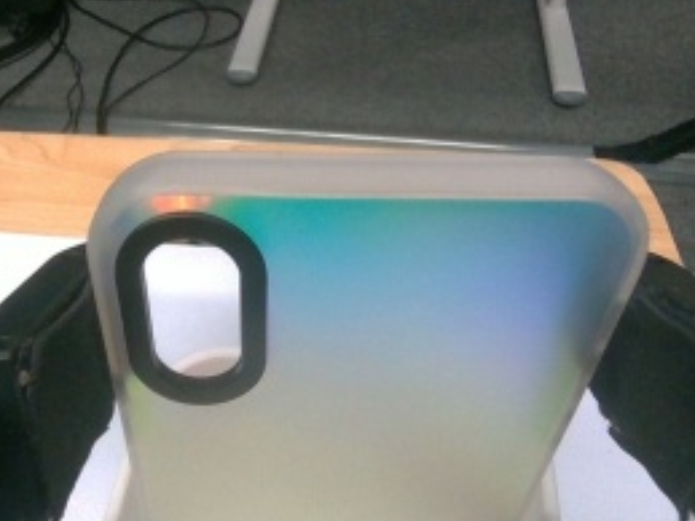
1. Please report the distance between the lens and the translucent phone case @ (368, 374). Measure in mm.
79mm
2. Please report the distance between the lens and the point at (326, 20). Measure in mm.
1528mm
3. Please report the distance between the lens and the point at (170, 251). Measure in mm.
288mm
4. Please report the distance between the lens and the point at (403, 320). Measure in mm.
74mm
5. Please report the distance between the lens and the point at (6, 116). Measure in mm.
1275mm
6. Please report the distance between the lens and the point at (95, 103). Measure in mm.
1315mm
